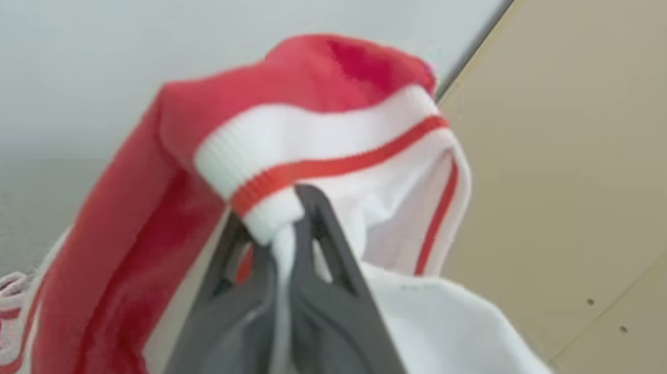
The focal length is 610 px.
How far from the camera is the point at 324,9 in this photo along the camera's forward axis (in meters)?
0.875

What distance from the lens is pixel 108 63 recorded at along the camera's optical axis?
646 mm

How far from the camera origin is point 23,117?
60.5 cm

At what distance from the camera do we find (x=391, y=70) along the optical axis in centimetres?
12.9

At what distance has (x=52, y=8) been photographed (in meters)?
0.544

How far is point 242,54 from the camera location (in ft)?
2.637

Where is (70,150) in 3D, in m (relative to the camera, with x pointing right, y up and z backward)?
(-0.309, 0.041, -0.691)

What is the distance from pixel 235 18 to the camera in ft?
2.452

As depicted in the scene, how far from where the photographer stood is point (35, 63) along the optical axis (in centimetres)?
57.2

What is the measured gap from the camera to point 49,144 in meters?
0.660
